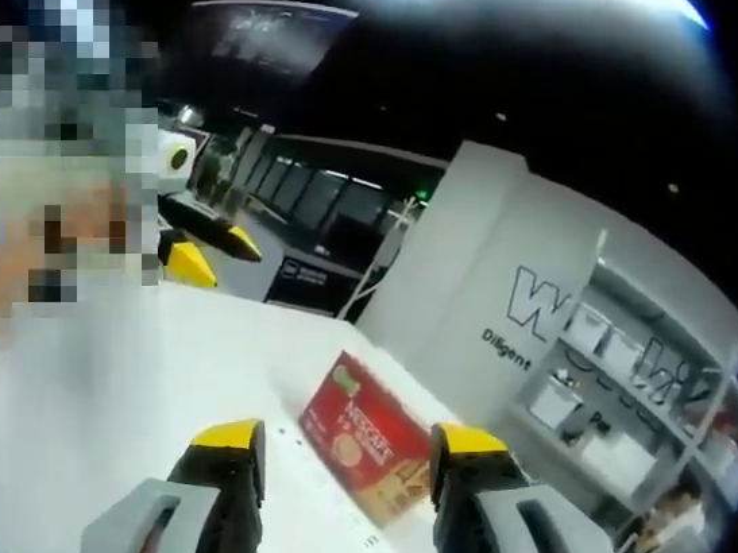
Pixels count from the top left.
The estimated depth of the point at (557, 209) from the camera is 2.09 m.
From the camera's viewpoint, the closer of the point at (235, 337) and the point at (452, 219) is the point at (235, 337).
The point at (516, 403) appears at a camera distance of 1.52 m.
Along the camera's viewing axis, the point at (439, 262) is 2.49 m out.
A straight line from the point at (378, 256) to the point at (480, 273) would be 0.92 m long.
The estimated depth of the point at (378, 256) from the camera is 2.38 m.
